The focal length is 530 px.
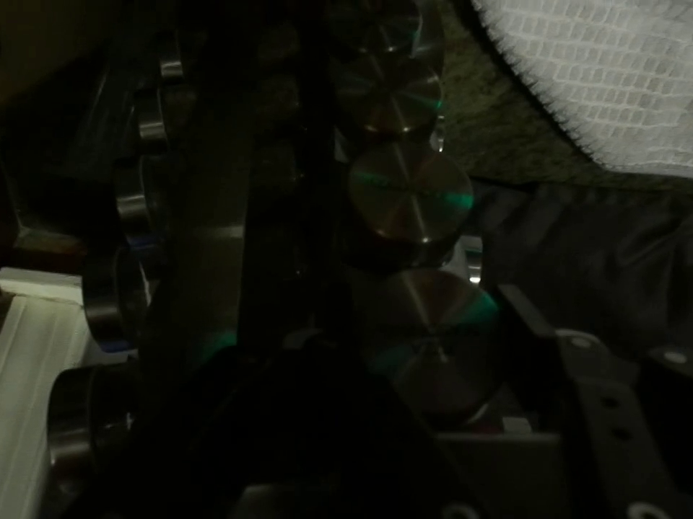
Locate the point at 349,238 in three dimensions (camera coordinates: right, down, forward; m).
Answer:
(0.001, -0.006, 0.160)

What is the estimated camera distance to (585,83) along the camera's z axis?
1.364 feet

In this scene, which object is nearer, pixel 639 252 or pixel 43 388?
pixel 43 388

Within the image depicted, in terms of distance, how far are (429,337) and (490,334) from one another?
16mm

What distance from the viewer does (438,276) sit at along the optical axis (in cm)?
14.1

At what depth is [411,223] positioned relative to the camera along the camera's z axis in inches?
6.04

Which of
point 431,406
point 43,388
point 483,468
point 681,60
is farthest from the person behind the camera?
point 43,388

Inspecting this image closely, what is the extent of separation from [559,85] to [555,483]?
38.4cm

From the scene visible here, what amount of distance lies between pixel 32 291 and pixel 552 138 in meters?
0.497

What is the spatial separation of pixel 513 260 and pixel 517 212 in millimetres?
77

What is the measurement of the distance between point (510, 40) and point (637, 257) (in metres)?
0.354

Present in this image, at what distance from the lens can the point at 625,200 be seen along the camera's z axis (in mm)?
544

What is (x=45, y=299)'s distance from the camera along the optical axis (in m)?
0.494

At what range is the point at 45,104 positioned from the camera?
16.98 inches

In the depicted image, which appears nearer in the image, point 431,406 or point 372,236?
point 431,406

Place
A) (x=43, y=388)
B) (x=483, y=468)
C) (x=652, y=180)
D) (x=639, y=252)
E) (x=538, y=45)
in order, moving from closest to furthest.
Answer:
(x=483, y=468)
(x=538, y=45)
(x=43, y=388)
(x=652, y=180)
(x=639, y=252)

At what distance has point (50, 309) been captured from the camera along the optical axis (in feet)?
1.614

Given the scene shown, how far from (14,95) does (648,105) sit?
454 millimetres

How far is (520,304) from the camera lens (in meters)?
0.150

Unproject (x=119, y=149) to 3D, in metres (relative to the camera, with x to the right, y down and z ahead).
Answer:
(-0.204, -0.099, 0.467)

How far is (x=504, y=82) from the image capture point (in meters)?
0.433

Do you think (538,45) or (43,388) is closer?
(538,45)

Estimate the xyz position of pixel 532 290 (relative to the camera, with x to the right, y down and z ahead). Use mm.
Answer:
(213, 35, 620)
